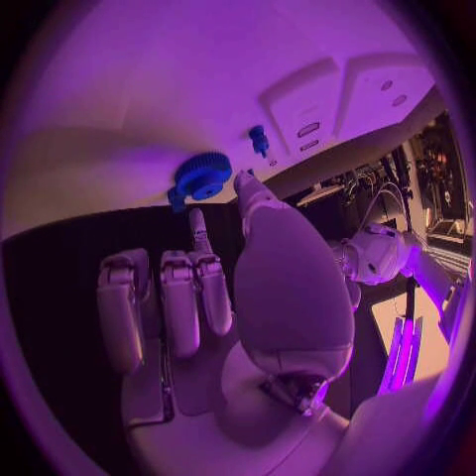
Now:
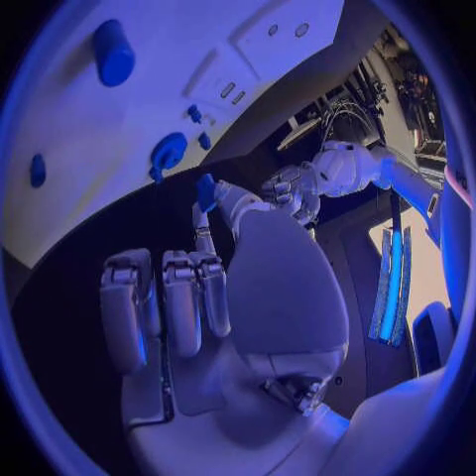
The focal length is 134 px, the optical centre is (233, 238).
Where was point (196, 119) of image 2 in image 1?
[261, 148]
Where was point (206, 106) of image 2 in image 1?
[274, 137]
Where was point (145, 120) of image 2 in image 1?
[187, 105]
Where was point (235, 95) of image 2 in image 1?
[308, 141]
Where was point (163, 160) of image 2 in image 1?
[192, 185]
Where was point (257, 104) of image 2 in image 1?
[313, 160]
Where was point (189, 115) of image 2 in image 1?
[251, 138]
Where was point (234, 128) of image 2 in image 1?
[279, 177]
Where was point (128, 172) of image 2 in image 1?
[137, 180]
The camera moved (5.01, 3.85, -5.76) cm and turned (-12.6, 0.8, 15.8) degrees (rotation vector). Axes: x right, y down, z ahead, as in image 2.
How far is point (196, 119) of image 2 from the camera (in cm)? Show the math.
Match in image 1: (261, 148)
Lens distortion: too large to triangulate
Depth ≈ 14.4 cm
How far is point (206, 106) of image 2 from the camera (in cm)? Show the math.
Match in image 1: (274, 137)
Lens distortion: too large to triangulate
Depth ≈ 15.3 cm
